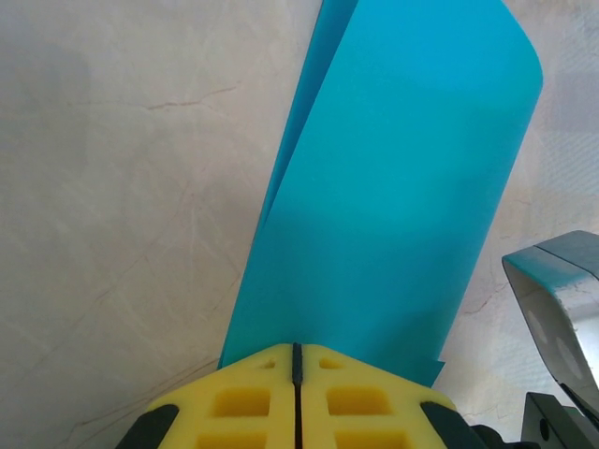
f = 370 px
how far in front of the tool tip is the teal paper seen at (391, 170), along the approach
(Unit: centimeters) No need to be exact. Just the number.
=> 3
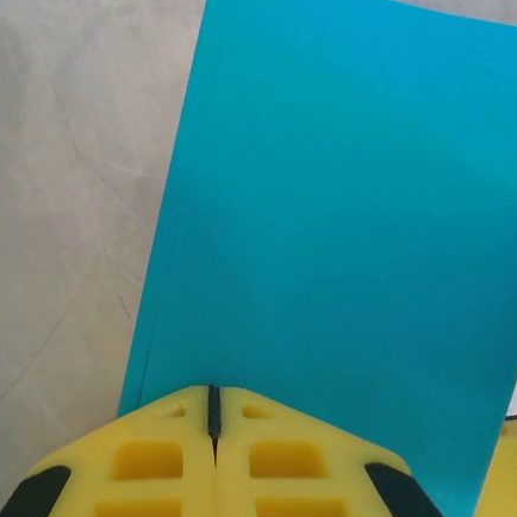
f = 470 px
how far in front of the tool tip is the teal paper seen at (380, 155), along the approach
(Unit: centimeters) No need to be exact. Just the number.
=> 3
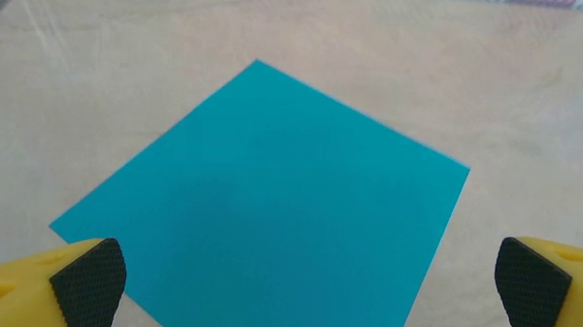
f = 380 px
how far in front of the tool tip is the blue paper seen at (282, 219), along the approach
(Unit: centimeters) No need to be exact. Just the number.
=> 12
